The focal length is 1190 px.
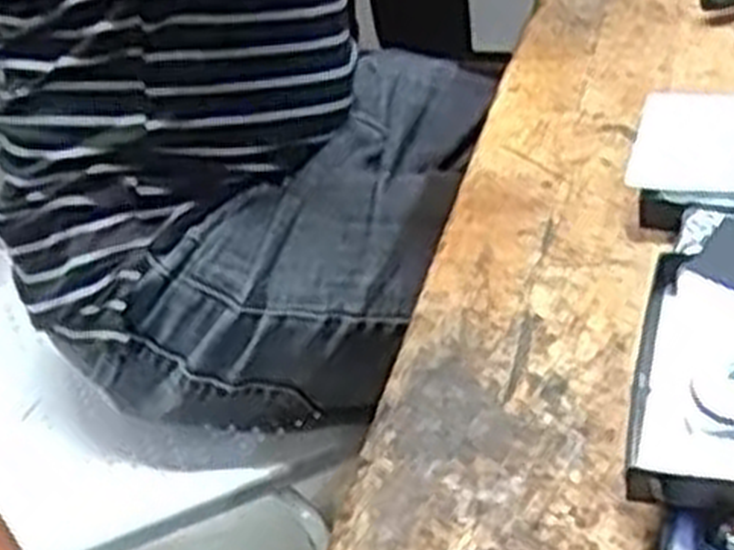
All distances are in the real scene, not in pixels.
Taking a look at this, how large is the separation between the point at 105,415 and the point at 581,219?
47.6 cm

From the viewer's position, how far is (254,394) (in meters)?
0.801

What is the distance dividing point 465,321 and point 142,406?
41.2cm

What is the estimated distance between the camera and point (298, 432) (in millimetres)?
859

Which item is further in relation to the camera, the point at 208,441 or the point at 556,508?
the point at 208,441

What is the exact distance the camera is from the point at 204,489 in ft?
2.771

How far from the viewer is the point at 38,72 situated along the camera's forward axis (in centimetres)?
77.5

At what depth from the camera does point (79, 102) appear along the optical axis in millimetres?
768

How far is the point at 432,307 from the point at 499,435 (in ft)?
0.269

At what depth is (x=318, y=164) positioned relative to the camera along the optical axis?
0.814 metres

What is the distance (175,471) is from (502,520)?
20.42 inches

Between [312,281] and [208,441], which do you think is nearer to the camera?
[312,281]

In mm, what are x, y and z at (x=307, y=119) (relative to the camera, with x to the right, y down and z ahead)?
(-39, -106, 846)

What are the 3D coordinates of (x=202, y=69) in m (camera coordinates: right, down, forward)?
(-0.103, -0.130, 0.797)

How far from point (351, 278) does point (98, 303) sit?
169mm

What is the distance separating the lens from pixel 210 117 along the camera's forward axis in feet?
2.633

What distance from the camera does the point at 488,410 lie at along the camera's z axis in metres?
0.418

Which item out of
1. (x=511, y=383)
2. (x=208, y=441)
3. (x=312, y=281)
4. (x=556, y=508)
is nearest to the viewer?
(x=556, y=508)

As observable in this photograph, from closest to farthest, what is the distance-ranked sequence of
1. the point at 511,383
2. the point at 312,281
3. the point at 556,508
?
1. the point at 556,508
2. the point at 511,383
3. the point at 312,281

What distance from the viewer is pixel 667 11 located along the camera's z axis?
686 mm

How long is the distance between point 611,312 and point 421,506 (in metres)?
0.126

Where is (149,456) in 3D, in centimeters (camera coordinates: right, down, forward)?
(-15.3, 13.0, 86.3)

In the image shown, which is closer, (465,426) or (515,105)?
(465,426)
